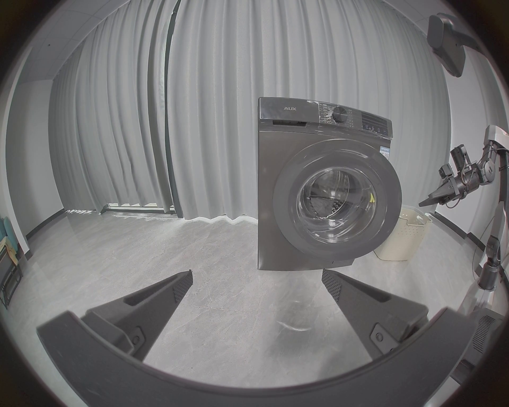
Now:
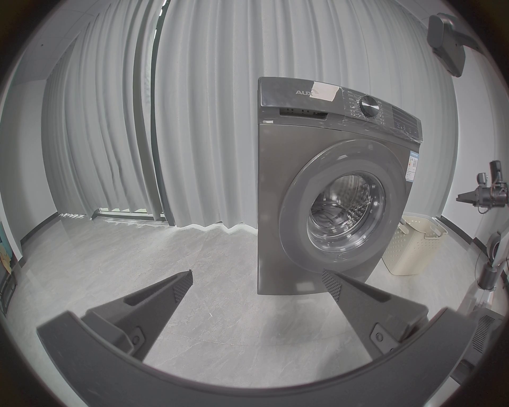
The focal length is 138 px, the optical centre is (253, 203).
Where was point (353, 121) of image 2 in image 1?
[327, 127]
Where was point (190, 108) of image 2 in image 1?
[200, 114]
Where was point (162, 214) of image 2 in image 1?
[172, 207]
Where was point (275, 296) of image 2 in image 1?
[273, 272]
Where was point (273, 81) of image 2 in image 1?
[268, 101]
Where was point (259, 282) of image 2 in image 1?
[259, 256]
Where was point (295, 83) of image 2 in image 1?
[284, 101]
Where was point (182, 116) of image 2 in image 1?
[193, 120]
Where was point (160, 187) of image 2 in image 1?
[171, 182]
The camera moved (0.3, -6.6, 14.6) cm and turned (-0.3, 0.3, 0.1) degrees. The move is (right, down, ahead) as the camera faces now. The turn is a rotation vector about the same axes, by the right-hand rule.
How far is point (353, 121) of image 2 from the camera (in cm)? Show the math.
In image 1: (327, 127)
Lens distortion: too large to triangulate
Depth by eye ~ 27.3 cm
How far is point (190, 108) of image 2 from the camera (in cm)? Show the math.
In image 1: (200, 114)
Lens distortion: too large to triangulate
Depth by eye ~ 72.4 cm
